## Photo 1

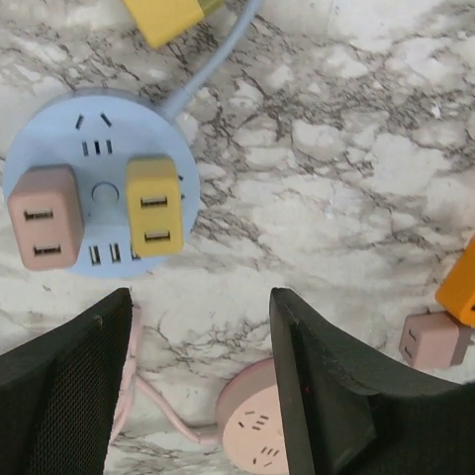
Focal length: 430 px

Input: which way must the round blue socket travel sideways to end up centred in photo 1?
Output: right
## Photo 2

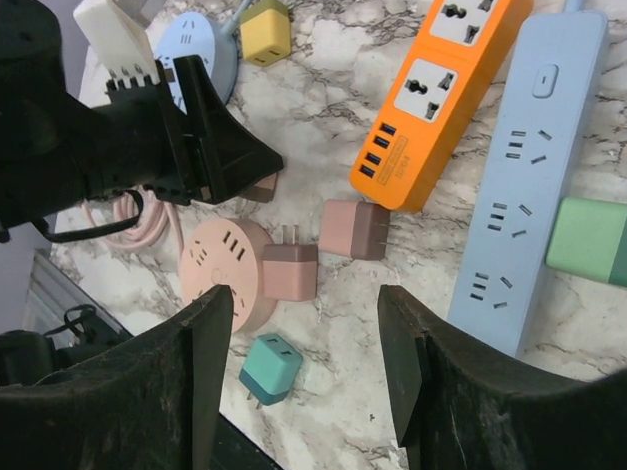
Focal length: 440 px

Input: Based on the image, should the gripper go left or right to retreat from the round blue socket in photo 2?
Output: right
